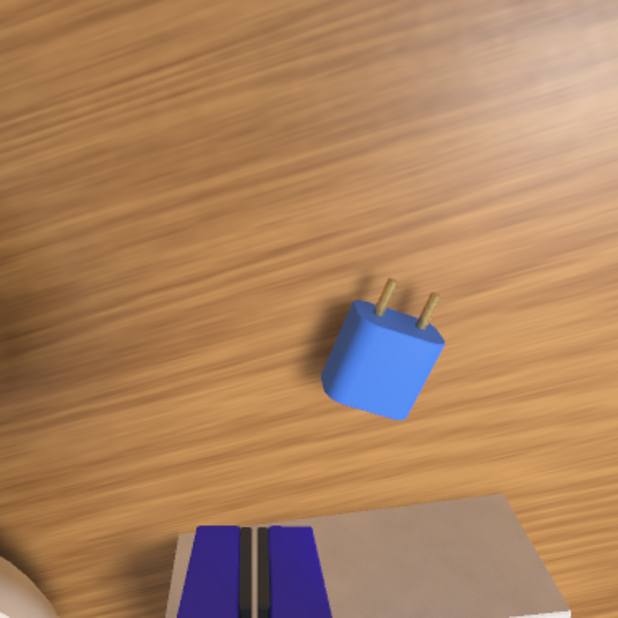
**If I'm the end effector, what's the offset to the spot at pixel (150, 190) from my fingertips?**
Left by 0.042 m, up by 0.048 m and forward by 0.136 m

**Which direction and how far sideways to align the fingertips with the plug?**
Right by 0.052 m

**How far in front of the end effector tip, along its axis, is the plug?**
0.108 m

